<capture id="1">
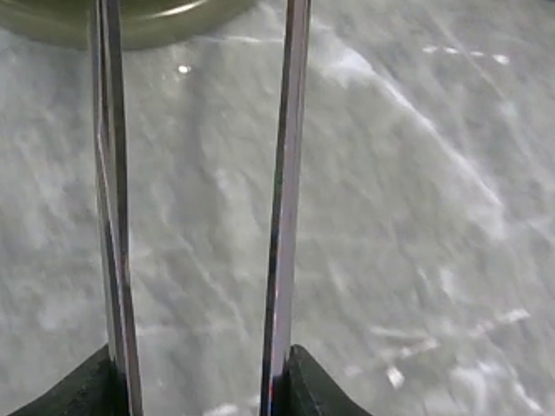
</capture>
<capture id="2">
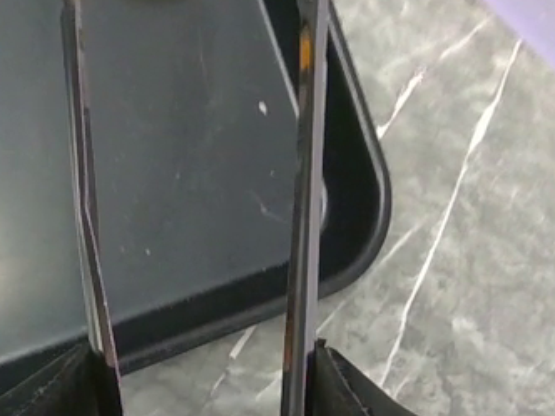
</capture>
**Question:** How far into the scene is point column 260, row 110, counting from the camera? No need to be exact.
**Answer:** 26 cm

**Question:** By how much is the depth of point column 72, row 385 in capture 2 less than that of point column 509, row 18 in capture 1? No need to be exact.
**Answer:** 14 cm

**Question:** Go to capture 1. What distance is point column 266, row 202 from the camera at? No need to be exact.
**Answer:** 24 cm

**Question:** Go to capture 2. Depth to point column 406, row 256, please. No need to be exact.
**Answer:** 28 cm

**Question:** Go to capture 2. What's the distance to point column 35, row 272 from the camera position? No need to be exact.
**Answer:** 22 cm

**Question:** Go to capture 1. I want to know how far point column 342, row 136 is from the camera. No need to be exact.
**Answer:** 25 cm

